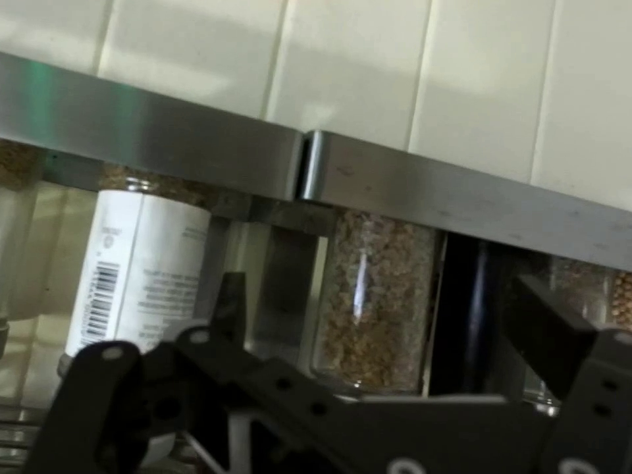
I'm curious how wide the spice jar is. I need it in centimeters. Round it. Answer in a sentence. The physical width of the spice jar comes out to 4 centimetres.
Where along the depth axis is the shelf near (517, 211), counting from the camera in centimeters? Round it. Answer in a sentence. The distance from the camera to the shelf comes out to 18 centimetres.
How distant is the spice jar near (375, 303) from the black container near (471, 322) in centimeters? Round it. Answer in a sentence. The spice jar lies at a distance from the black container of about 6 centimetres.
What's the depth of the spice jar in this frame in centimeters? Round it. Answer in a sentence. The distance from the camera to the spice jar comes out to 17 centimetres.
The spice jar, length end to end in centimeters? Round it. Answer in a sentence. Physically, the spice jar is about 6 centimetres in length.
